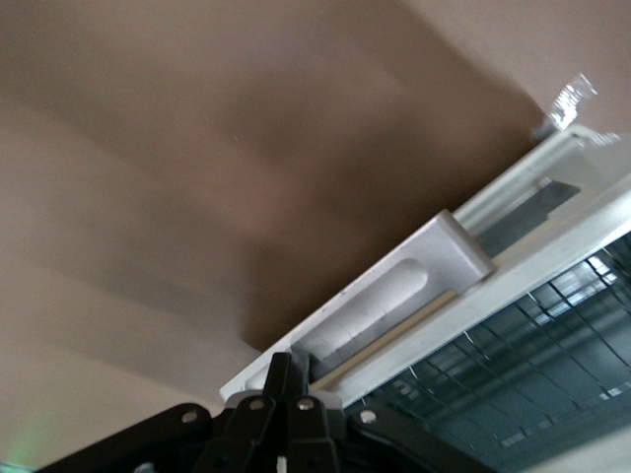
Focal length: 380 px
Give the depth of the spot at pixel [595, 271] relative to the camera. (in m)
0.195 m

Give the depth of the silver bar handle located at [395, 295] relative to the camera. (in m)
0.190 m

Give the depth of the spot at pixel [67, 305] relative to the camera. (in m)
0.326 m

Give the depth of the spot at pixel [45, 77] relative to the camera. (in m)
0.222 m

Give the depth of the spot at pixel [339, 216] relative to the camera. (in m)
0.300 m

